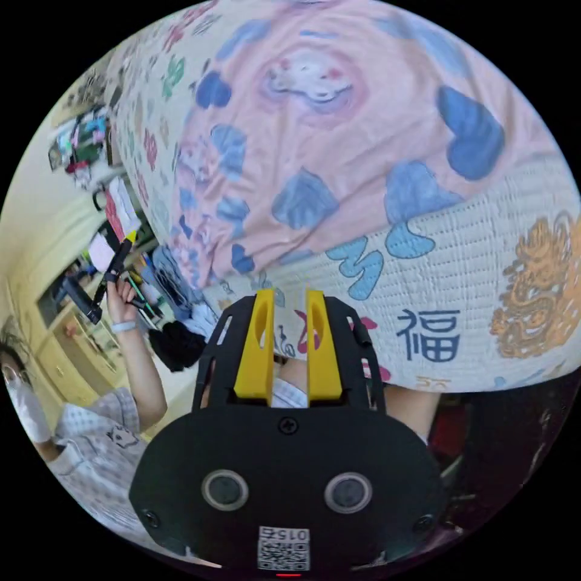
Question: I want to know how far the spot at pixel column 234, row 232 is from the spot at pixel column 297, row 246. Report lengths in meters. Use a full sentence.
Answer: Between the spot at pixel column 234, row 232 and the spot at pixel column 297, row 246, the distance is 0.108 m.

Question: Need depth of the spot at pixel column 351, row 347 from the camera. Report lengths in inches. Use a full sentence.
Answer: The z-distance from the camera to the spot at pixel column 351, row 347 is 3.0 in.

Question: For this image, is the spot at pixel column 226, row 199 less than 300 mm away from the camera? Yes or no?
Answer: yes

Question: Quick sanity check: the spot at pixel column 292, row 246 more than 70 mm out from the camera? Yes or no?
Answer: yes

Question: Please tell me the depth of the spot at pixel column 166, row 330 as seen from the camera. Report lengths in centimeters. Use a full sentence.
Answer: Measured from the camera, the spot at pixel column 166, row 330 is 48.4 cm away.

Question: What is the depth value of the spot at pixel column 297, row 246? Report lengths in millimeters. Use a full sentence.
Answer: The spot at pixel column 297, row 246 has a depth from the camera of 175 mm.

